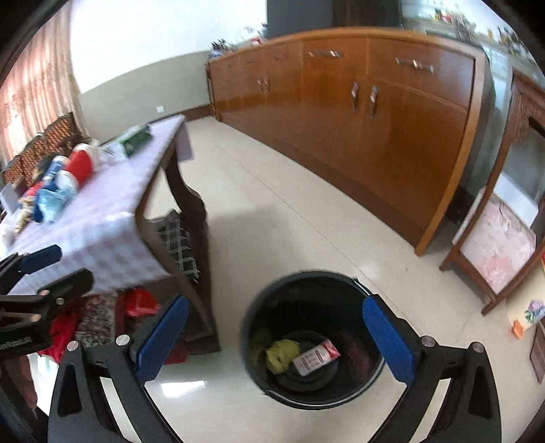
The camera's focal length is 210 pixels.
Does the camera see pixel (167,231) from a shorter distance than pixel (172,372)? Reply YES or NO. NO
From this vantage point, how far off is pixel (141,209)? 19.6 centimetres
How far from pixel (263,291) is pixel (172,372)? 38.5 centimetres
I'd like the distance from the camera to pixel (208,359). 46.0 centimetres
